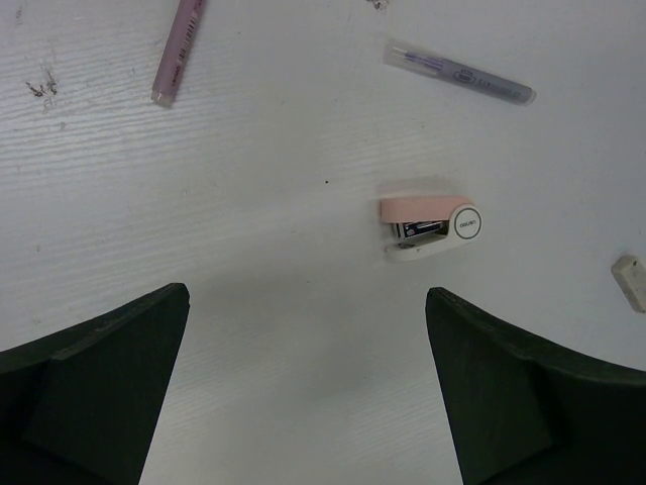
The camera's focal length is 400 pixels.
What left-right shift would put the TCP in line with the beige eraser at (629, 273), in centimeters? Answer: Right 26.8cm.
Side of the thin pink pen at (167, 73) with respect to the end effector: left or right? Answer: Left.
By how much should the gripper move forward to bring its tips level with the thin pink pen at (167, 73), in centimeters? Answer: 12.9cm.
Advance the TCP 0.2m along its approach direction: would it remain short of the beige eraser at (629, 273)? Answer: No.
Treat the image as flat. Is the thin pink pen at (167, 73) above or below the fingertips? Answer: Above.
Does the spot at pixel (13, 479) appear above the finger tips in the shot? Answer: No.
